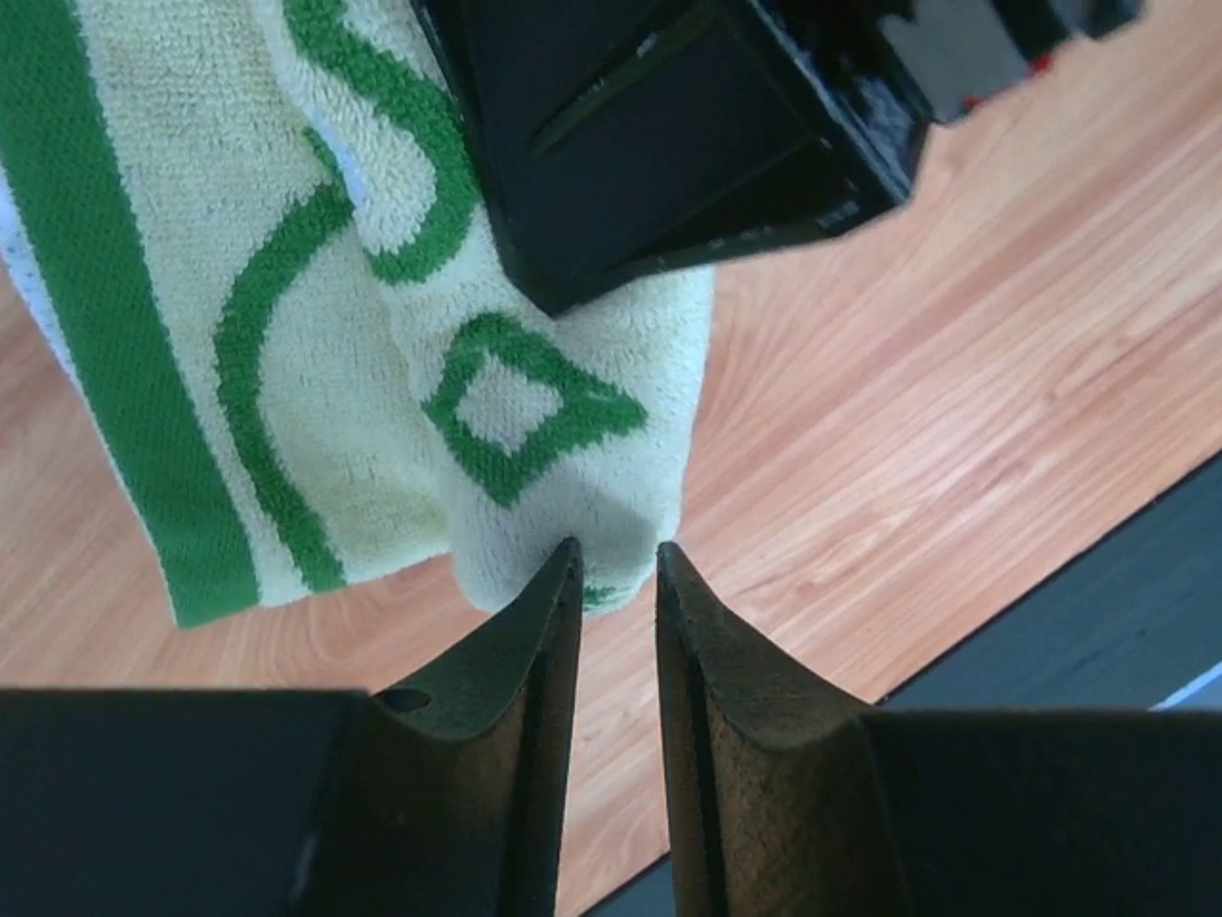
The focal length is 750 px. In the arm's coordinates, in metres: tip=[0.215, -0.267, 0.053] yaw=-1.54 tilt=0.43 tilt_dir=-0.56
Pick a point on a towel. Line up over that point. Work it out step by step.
Towel: pixel (252, 262)
Going straight down, the gripper lands at: (611, 551)
Gap right in the picture: about -0.061 m
Gap up in the picture: about 0.057 m
Picture right, in the arm's axes = (cos(yaw), sin(yaw)) = (cos(-1.54), sin(-1.54)) = (0.031, -1.000)
Picture up, in the arm's axes = (-sin(yaw), cos(yaw)) = (1.000, 0.031)
Move = gap right * picture right + gap up * picture up = -0.061 * (0.031, -1.000) + 0.057 * (1.000, 0.031) = (0.055, 0.063) m
Goal = tip + move = (0.215, -0.267) + (0.055, 0.063) = (0.270, -0.204) m
Distance to move = sqrt(0.055^2 + 0.063^2) = 0.084 m
Lined up to begin with (within 0.02 m)? 0.084 >= 0.02, so no
